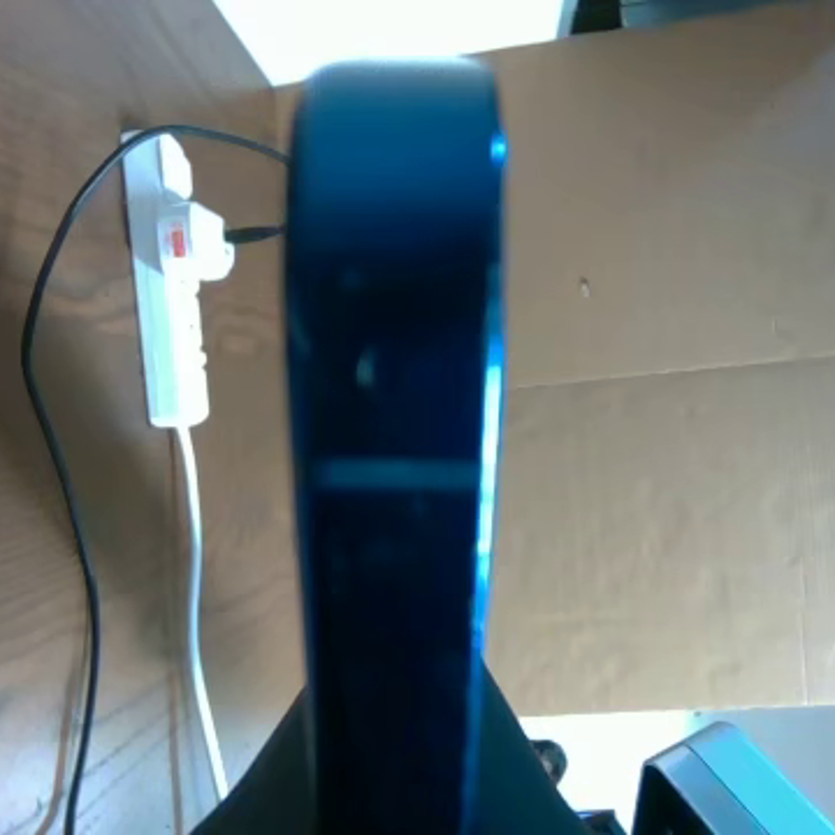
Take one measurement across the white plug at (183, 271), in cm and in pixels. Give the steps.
Physical size ≈ 20.4 cm
Endpoints: (170, 137), (198, 423)
Size in the image = sqrt((198 - 170)^2 + (423 - 137)^2) = 287 px
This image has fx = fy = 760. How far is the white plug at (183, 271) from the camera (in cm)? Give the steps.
Distance = focal length * physical size / size in the image = 760 * 20.4 / 287 = 54.0 cm
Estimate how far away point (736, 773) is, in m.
0.16
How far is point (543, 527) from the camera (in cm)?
92.0
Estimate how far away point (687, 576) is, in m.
0.90
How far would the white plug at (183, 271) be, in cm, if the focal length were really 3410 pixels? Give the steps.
Distance = focal length * physical size / size in the image = 3410 * 20.4 / 287 = 242.4 cm
